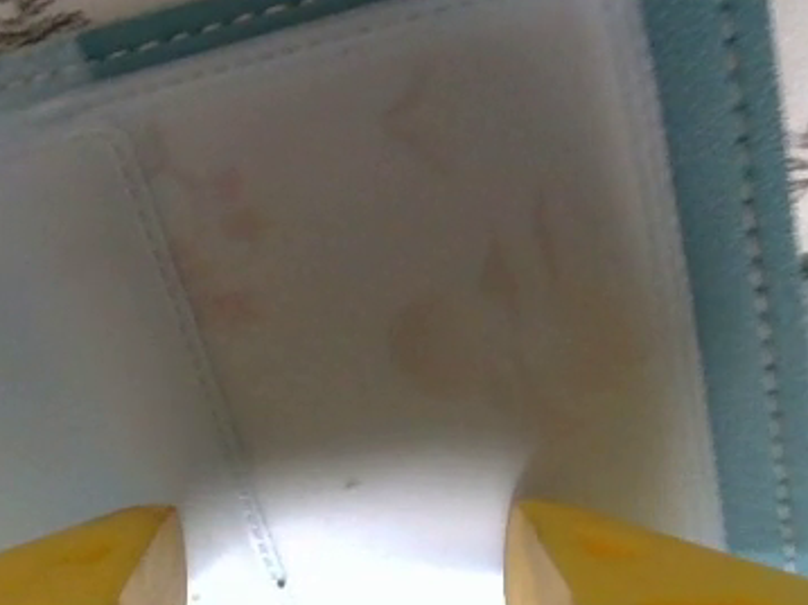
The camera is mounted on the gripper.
With depth held fixed, what translation aligns the gripper with the wallet?
[A] right 0.1 centimeters and up 3.2 centimeters [B] right 0.1 centimeters and down 3.2 centimeters
-> A
How far is the wallet in front of your fingers, counting only the gripper's forward direction?
-> 0.5 centimeters
